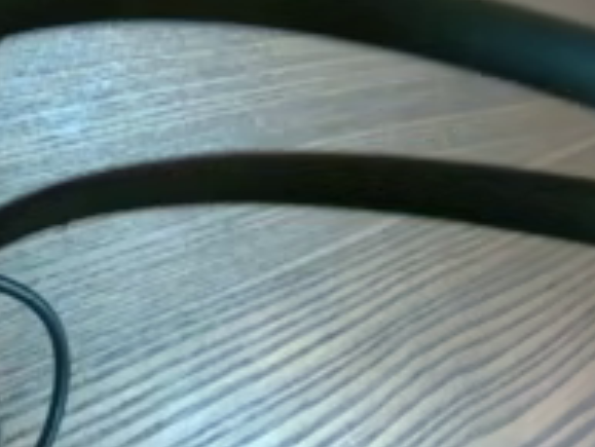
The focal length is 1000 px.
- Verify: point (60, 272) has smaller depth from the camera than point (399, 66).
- Yes
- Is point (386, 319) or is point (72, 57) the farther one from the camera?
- Point (386, 319)
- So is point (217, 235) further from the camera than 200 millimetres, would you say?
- Yes
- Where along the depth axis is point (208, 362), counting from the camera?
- Approximately 291 millimetres
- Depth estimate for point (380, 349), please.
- Approximately 360 millimetres
